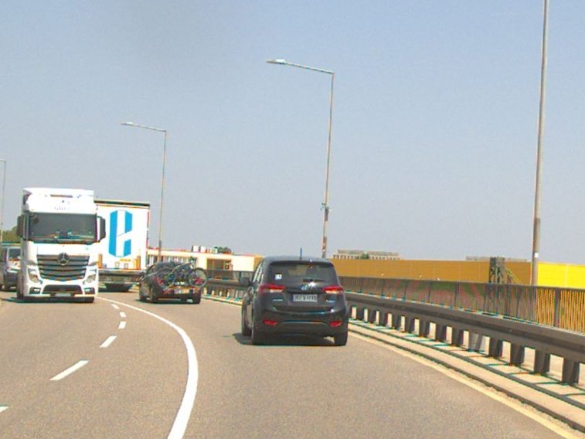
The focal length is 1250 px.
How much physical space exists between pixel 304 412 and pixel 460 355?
267 inches

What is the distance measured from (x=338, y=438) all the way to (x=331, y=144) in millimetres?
37763

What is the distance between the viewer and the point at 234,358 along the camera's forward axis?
62.9 ft

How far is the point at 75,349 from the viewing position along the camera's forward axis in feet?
67.5

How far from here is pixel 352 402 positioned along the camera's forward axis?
523 inches

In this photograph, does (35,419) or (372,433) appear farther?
(35,419)

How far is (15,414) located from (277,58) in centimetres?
3616

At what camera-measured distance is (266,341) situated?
890 inches

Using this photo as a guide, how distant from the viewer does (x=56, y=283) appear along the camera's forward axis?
144 feet

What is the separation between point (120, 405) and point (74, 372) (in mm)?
3578

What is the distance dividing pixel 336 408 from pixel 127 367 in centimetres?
527

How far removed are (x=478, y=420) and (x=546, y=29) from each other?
17.0 m

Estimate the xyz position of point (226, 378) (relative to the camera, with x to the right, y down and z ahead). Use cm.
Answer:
(-83, 191, 1578)

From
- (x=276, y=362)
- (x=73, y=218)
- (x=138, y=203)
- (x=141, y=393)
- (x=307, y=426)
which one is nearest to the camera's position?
(x=307, y=426)

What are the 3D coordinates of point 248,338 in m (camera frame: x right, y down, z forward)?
(-0.83, 2.16, 23.79)

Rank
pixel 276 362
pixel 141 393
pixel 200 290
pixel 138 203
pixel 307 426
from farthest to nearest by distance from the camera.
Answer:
pixel 138 203, pixel 200 290, pixel 276 362, pixel 141 393, pixel 307 426

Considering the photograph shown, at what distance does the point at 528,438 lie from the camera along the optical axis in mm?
10632

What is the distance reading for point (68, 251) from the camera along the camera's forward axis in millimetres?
43980

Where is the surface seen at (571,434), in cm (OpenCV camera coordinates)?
(250, 184, 1101)

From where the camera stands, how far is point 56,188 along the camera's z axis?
45.7 m

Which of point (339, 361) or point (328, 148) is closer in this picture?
point (339, 361)

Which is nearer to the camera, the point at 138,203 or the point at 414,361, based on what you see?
the point at 414,361

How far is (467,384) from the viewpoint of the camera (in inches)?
606
